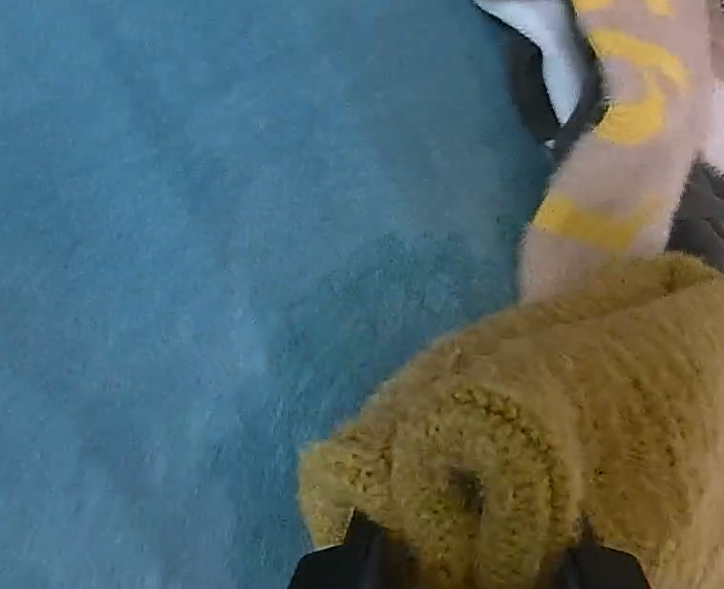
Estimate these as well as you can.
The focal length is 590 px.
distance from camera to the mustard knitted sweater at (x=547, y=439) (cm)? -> 9.6 centimetres
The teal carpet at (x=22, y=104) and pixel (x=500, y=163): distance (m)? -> 0.188 metres
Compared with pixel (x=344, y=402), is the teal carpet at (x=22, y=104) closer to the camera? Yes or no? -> Yes
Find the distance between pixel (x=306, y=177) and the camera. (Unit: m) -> 0.177 metres
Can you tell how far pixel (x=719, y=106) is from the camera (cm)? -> 31.1 centimetres
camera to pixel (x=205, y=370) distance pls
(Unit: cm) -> 14.8 centimetres
